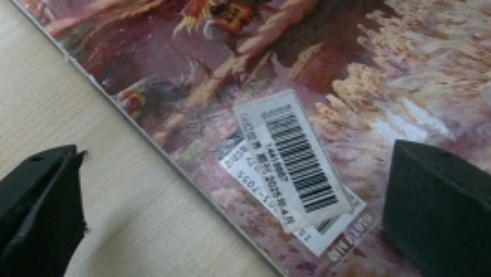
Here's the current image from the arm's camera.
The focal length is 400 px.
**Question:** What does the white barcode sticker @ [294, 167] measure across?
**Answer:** 1.9 cm

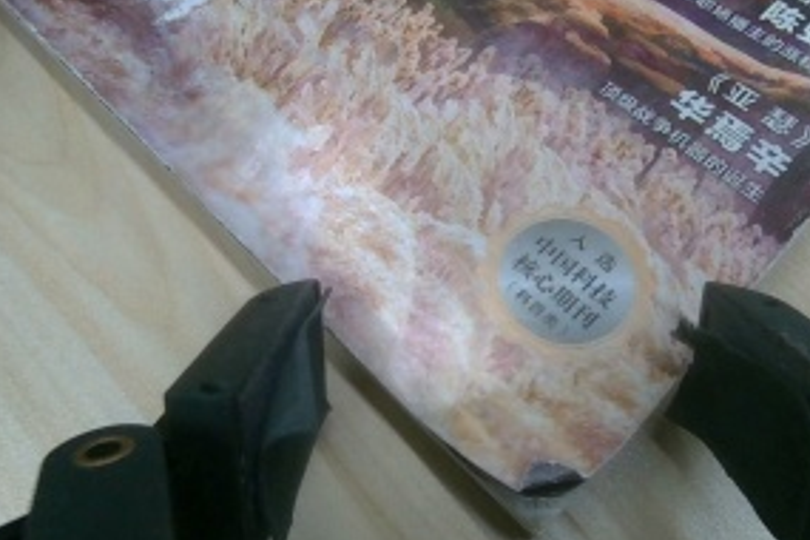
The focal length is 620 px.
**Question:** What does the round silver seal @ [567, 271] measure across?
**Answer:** 2.1 cm

